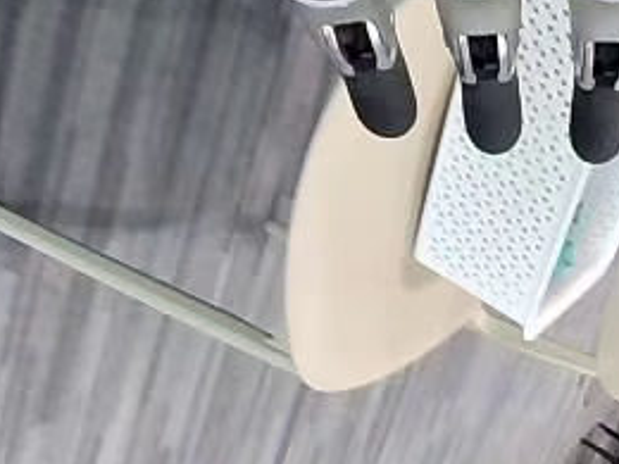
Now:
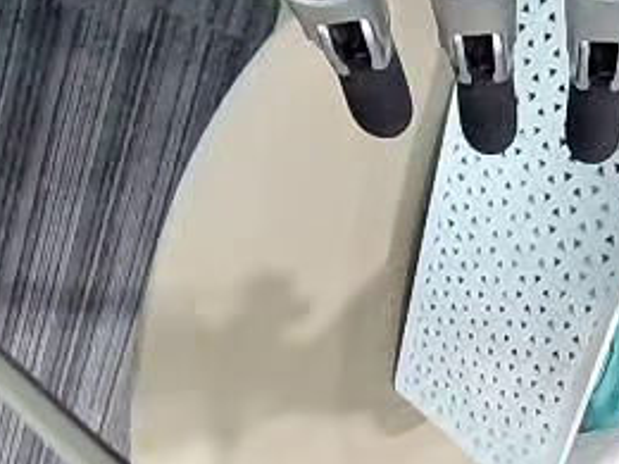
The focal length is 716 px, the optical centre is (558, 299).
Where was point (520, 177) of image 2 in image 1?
hidden
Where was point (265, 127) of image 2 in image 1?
hidden
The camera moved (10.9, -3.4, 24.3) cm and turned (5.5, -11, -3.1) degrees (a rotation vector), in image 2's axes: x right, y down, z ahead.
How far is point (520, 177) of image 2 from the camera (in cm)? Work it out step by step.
Match in image 1: hidden, so can't triangulate
Depth ≈ 36.0 cm
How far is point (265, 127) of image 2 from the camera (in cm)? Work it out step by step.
Match in image 1: hidden, so can't triangulate
Depth ≈ 30.5 cm
